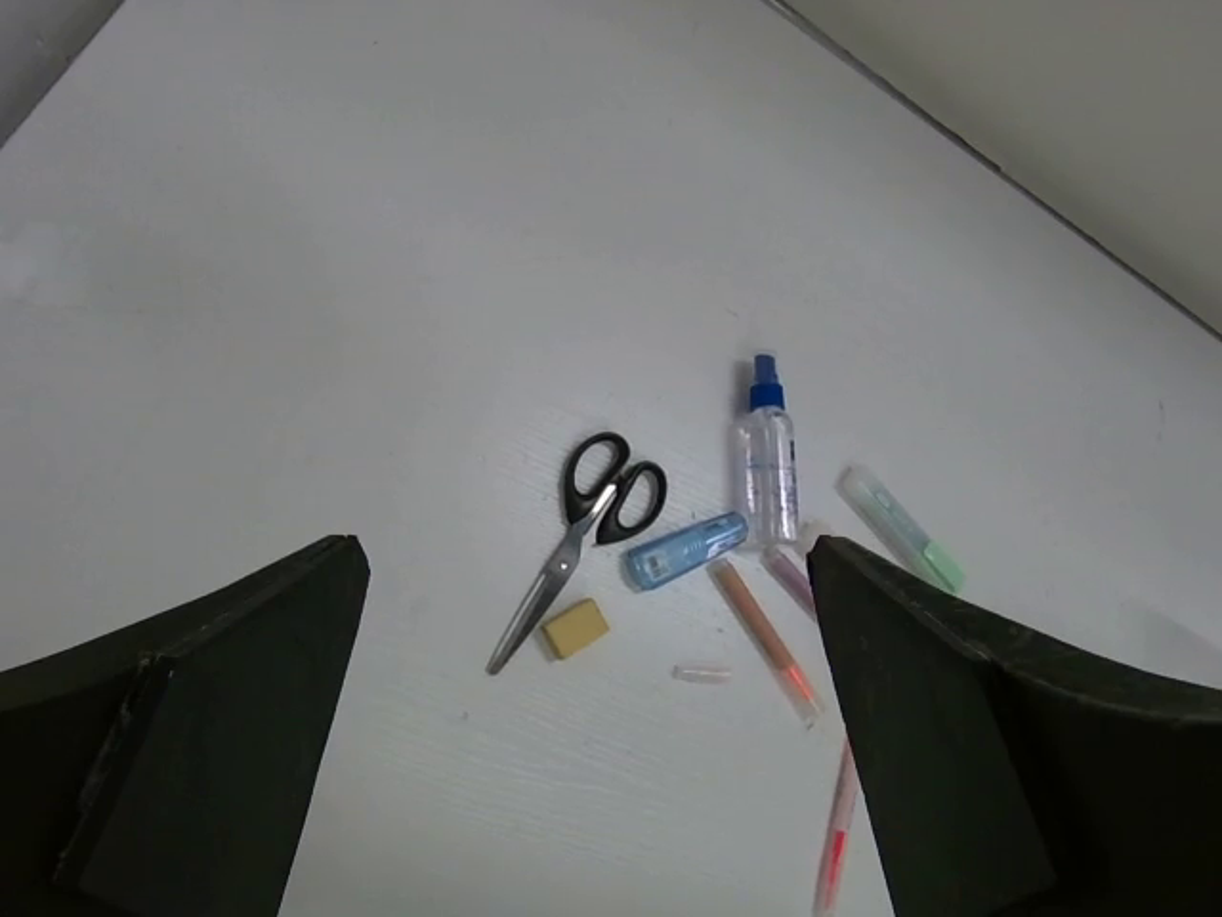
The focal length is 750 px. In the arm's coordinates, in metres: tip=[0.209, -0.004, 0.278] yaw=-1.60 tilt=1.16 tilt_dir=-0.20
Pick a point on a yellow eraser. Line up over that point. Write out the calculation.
Yellow eraser: at (575, 629)
Spot straight below the gripper: (417, 615)
Gap right in the picture ≈ 0.086 m
Gap up in the picture ≈ -0.006 m
Picture right, in the arm's axes = (cos(yaw), sin(yaw)) = (cos(-1.60), sin(-1.60)) = (-0.029, -1.000)
Picture up, in the arm's axes = (-sin(yaw), cos(yaw)) = (1.000, -0.029)
Move = gap right × picture right + gap up × picture up = 0.086 × (-0.029, -1.000) + (-0.006) × (1.000, -0.029) = (-0.008, -0.086) m
Goal = tip + move = (0.209, -0.004) + (-0.008, -0.086) = (0.201, -0.090) m
Length of the move = √((-0.008)² + (-0.086)²) = 0.086 m
Lined up to begin with (within 0.02 m)? 0.086 ≥ 0.02, so no
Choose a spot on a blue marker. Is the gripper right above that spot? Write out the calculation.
Blue marker: at (659, 562)
Spot straight below the gripper: (417, 615)
Gap right in the picture ≈ 0.137 m
Gap up in the picture ≈ 0.032 m
Picture right, in the arm's axes = (cos(yaw), sin(yaw)) = (cos(-1.60), sin(-1.60)) = (-0.029, -1.000)
Picture up, in the arm's axes = (-sin(yaw), cos(yaw)) = (1.000, -0.029)
Move = gap right × picture right + gap up × picture up = 0.137 × (-0.029, -1.000) + 0.032 × (1.000, -0.029) = (0.028, -0.138) m
Goal = tip + move = (0.209, -0.004) + (0.028, -0.138) = (0.237, -0.142) m
Length of the move = √(0.028² + (-0.138)²) = 0.141 m
Lined up (within 0.02 m)? 0.141 ≥ 0.02, so no
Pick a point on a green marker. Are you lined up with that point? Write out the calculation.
Green marker: at (875, 505)
Spot straight below the gripper: (417, 615)
Gap right in the picture ≈ 0.305 m
Gap up in the picture ≈ 0.078 m
Picture right, in the arm's axes = (cos(yaw), sin(yaw)) = (cos(-1.60), sin(-1.60)) = (-0.029, -1.000)
Picture up, in the arm's axes = (-sin(yaw), cos(yaw)) = (1.000, -0.029)
Move = gap right × picture right + gap up × picture up = 0.305 × (-0.029, -1.000) + 0.078 × (1.000, -0.029) = (0.069, -0.307) m
Goal = tip + move = (0.209, -0.004) + (0.069, -0.307) = (0.278, -0.311) m
Length of the move = √(0.069² + (-0.307)²) = 0.315 m
Lined up (within 0.02 m)? 0.315 ≥ 0.02, so no
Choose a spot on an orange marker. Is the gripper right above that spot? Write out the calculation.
Orange marker: at (732, 583)
Spot straight below the gripper: (417, 615)
Gap right in the picture ≈ 0.190 m
Gap up in the picture ≈ 0.022 m
Picture right, in the arm's axes = (cos(yaw), sin(yaw)) = (cos(-1.60), sin(-1.60)) = (-0.029, -1.000)
Picture up, in the arm's axes = (-sin(yaw), cos(yaw)) = (1.000, -0.029)
Move = gap right × picture right + gap up × picture up = 0.190 × (-0.029, -1.000) + 0.022 × (1.000, -0.029) = (0.016, -0.191) m
Goal = tip + move = (0.209, -0.004) + (0.016, -0.191) = (0.225, -0.195) m
Length of the move = √(0.016² + (-0.191)²) = 0.192 m
Lined up (within 0.02 m)? 0.192 ≥ 0.02, so no
